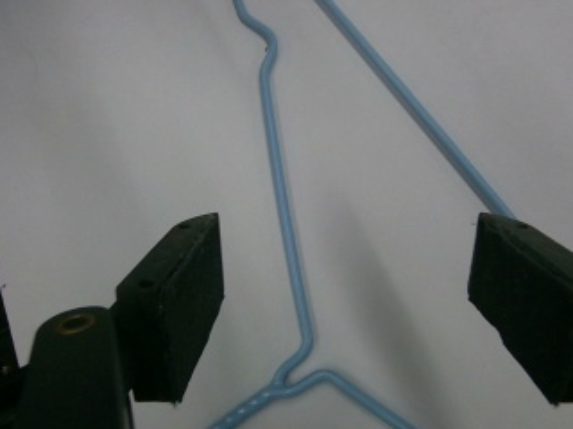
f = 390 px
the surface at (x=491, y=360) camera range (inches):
5.6
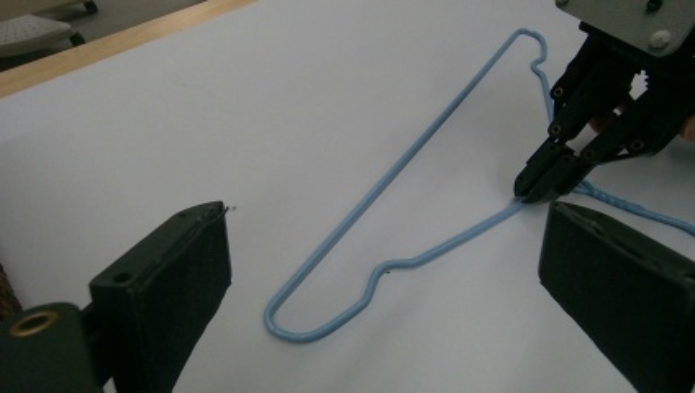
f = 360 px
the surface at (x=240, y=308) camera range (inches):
7.7
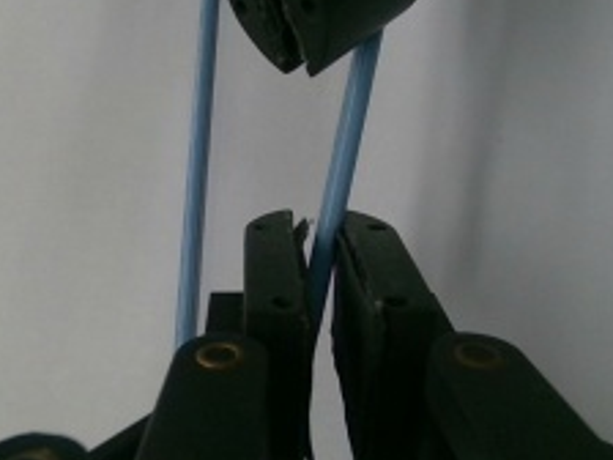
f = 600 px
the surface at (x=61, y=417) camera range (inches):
7.1
